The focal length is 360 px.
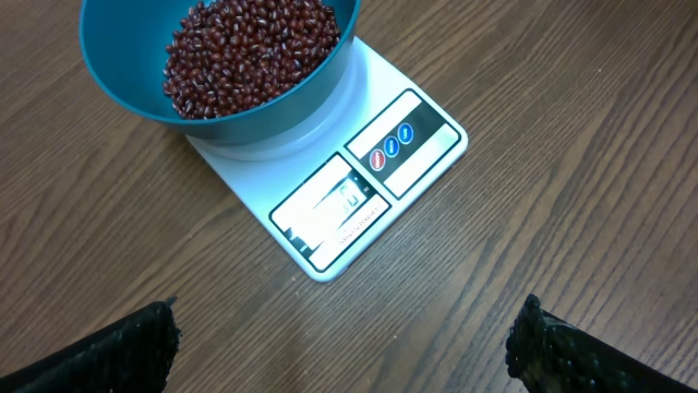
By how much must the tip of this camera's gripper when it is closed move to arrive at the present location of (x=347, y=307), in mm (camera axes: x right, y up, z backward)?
(-1, -41, -148)

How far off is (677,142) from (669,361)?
15.3cm

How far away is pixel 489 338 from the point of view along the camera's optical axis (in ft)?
0.752

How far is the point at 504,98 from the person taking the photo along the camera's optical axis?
0.278m

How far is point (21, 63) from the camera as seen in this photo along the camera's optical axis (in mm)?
335

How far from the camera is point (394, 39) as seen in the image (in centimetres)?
30.3

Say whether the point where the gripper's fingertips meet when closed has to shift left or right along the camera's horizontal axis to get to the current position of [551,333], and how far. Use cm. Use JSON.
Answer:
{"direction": "right", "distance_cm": 4.7}

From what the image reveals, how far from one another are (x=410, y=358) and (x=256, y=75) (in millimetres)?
213

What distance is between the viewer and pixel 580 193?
251 millimetres

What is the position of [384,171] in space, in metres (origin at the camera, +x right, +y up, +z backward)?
(0.024, 0.018, -0.251)

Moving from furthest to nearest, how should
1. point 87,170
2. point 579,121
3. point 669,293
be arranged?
point 87,170 > point 579,121 > point 669,293

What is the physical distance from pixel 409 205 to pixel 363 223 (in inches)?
1.37

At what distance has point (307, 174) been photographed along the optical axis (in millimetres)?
251

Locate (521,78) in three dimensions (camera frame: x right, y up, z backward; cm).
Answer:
(13.7, 9.6, -28.2)

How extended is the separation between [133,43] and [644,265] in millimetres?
371

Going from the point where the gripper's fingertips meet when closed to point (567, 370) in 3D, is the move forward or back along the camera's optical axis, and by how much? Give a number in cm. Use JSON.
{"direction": "back", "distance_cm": 2.0}

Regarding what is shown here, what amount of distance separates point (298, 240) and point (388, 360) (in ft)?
0.324

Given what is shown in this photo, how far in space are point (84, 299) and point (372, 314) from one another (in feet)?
0.702

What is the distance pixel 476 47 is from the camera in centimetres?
29.4

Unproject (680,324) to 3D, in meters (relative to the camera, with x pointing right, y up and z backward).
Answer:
(0.208, -0.080, -0.222)

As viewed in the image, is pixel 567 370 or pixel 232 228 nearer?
pixel 567 370

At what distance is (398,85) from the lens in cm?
26.5

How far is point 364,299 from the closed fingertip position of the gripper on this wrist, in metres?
0.153

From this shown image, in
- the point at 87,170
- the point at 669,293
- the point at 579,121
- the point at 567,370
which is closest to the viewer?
the point at 567,370

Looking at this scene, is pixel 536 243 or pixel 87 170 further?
pixel 87 170

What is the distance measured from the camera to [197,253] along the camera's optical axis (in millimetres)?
263
